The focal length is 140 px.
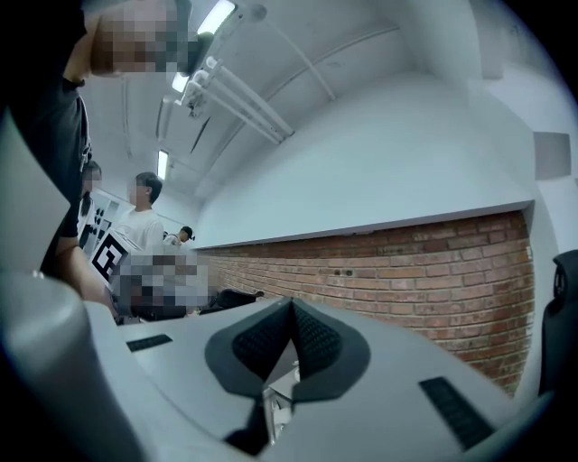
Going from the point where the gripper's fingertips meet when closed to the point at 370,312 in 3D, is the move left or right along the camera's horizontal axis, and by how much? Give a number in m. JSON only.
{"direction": "right", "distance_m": 0.397}

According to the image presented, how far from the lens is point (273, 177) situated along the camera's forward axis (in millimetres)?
1355

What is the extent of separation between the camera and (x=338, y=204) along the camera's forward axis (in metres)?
0.751

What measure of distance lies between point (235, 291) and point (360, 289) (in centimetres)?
70.6

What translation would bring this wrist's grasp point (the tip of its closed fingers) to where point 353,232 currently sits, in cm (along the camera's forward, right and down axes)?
(60.3, 34.3, -5.2)

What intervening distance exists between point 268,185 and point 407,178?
46.58 inches

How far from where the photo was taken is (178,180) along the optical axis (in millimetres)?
3027

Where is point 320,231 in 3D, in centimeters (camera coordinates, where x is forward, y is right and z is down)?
(77.5, 16.2, -0.4)

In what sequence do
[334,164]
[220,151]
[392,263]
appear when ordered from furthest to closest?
[220,151] > [334,164] > [392,263]

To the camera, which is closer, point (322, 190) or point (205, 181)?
point (322, 190)

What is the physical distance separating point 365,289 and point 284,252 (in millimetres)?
650

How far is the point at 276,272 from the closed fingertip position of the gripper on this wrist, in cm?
101.2

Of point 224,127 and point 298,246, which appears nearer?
point 298,246

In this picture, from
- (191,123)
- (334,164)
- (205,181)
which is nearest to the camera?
(334,164)

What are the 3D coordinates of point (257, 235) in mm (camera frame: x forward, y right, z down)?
(1186, -303, 27)

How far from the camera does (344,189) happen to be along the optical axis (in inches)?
29.60

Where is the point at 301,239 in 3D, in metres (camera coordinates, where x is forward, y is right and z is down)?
(1.024, 0.069, 0.057)

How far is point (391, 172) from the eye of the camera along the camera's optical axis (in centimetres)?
58.5

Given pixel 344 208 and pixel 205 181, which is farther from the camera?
pixel 205 181

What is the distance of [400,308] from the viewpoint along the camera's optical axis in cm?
48.5

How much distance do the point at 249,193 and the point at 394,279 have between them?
5.377 feet

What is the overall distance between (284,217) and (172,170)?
3.630 m

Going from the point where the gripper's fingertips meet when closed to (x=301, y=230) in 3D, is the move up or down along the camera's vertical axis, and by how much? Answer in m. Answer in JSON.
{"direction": "up", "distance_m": 0.063}

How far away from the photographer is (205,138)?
193.8 centimetres

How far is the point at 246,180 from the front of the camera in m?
1.883

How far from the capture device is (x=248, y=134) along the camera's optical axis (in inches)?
71.33

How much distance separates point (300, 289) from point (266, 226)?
0.565 metres
